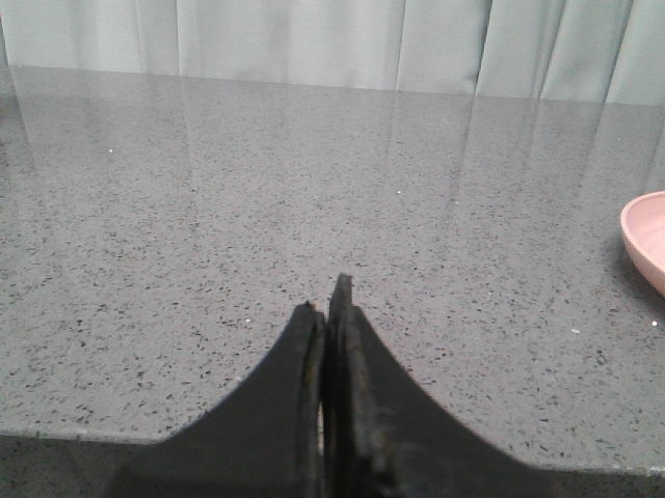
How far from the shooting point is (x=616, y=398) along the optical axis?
21.2 cm

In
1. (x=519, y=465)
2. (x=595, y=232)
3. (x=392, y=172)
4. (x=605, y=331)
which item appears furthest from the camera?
(x=392, y=172)

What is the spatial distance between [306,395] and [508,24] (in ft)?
2.472

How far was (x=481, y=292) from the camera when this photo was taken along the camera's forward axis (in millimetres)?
280

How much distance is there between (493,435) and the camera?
192mm

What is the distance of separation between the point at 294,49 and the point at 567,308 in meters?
0.593

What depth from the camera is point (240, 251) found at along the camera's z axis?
0.305m

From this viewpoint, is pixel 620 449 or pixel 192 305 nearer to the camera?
pixel 620 449

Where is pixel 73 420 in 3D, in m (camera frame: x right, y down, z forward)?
(-0.095, 0.071, 0.188)

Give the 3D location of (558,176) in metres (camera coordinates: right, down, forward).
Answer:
(0.200, -0.044, 0.456)

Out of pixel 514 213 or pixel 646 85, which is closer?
pixel 514 213

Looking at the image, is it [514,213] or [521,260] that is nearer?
[521,260]

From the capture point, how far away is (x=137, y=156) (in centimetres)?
44.5

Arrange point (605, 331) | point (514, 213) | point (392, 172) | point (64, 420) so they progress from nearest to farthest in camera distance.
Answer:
1. point (64, 420)
2. point (605, 331)
3. point (514, 213)
4. point (392, 172)

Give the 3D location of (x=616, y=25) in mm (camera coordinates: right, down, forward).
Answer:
(397, -281, 719)

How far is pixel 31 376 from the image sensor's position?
20.7 centimetres

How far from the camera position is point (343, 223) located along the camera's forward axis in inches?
13.68

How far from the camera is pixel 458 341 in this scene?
0.240 metres

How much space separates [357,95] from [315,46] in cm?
10.3

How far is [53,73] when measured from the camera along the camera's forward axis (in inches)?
28.91

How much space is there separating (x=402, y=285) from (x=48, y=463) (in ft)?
0.586

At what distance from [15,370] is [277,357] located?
0.170m

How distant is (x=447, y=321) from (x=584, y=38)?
64.1 centimetres
